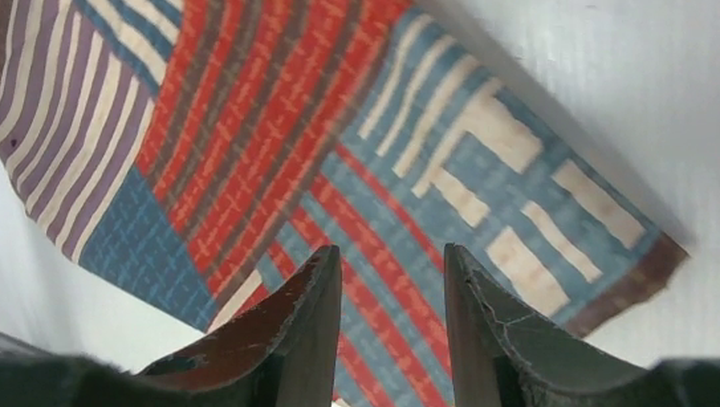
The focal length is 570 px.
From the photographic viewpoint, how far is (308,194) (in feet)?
0.827

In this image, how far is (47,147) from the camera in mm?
395

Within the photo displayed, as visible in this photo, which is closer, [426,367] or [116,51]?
[426,367]

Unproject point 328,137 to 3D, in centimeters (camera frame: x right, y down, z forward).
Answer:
(-1.3, -2.7, 23.6)

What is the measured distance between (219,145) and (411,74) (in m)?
0.123

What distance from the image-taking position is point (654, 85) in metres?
0.165

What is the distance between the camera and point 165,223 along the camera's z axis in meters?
0.325

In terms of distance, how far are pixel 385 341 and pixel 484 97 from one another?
0.115 m

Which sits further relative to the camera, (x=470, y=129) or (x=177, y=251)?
(x=177, y=251)

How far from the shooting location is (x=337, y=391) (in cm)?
26.8

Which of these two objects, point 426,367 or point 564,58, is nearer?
point 564,58

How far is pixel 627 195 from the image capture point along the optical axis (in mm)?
179

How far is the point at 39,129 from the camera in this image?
0.398m

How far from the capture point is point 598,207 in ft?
0.551

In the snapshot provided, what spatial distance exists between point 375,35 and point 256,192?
0.103m

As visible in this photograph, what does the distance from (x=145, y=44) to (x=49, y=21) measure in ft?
0.312

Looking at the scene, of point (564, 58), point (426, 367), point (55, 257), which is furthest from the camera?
point (55, 257)

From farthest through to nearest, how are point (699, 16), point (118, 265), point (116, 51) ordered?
1. point (118, 265)
2. point (116, 51)
3. point (699, 16)

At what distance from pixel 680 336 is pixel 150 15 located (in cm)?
27.3

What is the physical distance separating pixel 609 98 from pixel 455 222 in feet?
0.221

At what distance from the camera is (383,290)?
238mm

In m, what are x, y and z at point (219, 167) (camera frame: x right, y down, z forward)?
(-0.069, -0.018, 0.288)

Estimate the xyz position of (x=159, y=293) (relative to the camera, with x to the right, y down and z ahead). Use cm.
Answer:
(-11.3, 5.1, 33.4)
